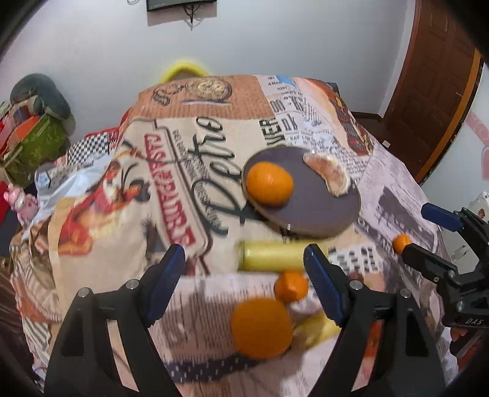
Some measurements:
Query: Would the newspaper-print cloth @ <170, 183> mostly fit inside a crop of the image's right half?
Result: No
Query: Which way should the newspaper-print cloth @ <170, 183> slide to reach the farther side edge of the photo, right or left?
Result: Right
